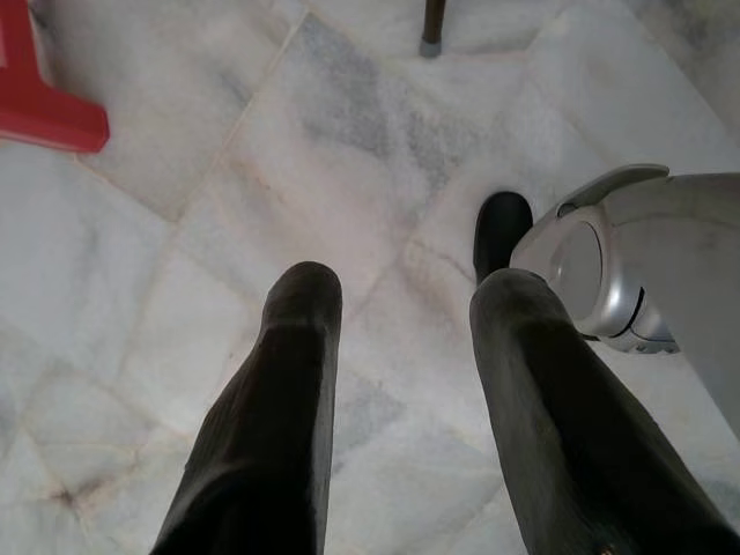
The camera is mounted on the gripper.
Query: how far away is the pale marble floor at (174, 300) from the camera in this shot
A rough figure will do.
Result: 67 centimeters
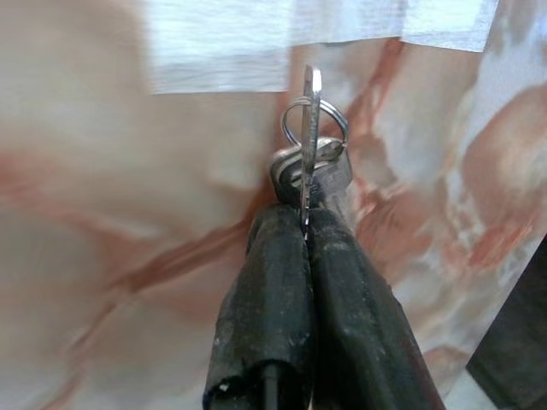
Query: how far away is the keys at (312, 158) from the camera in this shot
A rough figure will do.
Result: 10 centimeters
